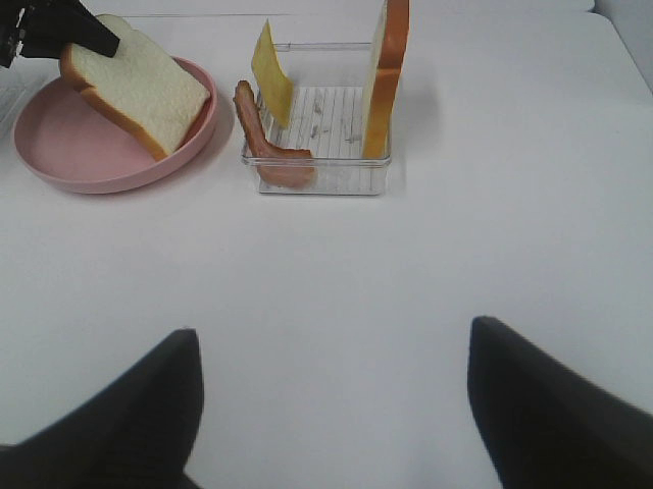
alignment move for the bread near 139,87 in cm? No need to be exact.
Answer:
Left 17 cm, then up 3 cm
Say whether the bacon strip is left of the gripper.
Answer:
Yes
Quick one: depth of the bacon strip in cm? No need to be exact.
Answer:
46 cm
how much further does the gripper need to advance to be level with the bread near 139,87
(Unit: cm) No need to be exact.
Answer:
41 cm
